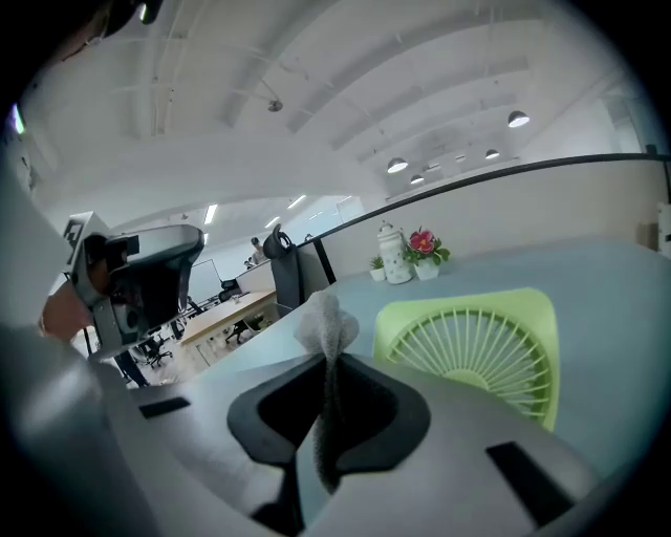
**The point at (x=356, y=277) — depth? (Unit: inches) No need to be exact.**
28 inches

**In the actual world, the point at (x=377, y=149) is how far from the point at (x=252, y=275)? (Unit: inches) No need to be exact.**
186 inches

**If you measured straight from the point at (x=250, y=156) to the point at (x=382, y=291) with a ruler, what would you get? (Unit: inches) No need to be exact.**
126 inches

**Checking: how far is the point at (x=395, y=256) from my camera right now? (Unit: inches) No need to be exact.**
17 inches

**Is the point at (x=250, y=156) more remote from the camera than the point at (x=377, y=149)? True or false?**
false

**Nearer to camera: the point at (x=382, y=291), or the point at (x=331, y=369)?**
the point at (x=331, y=369)

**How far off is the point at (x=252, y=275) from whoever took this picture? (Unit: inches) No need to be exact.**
60 inches

